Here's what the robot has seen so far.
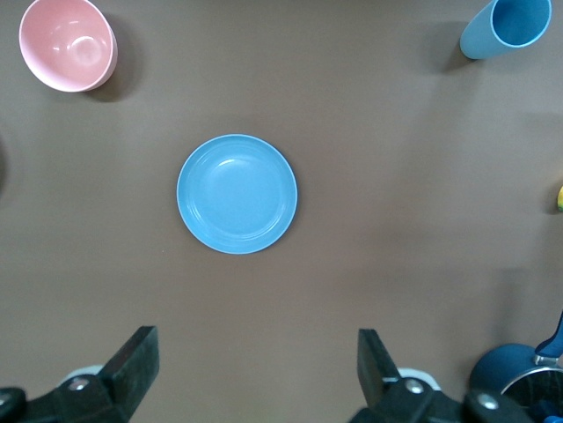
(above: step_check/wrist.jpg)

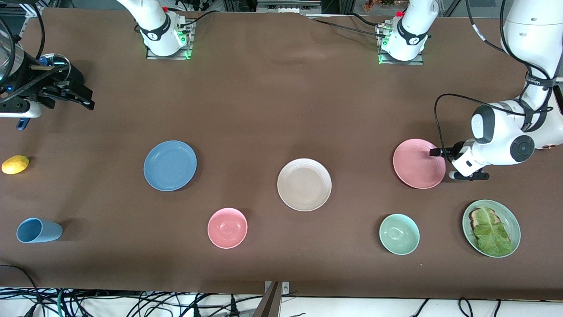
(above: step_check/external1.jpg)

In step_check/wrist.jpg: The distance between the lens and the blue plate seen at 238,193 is 578 mm.
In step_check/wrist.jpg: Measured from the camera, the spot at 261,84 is 555 mm away.
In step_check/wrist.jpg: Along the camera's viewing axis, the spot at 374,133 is 567 mm out.
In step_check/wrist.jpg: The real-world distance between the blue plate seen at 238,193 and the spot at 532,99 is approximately 513 mm.
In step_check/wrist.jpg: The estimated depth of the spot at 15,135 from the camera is 569 mm.
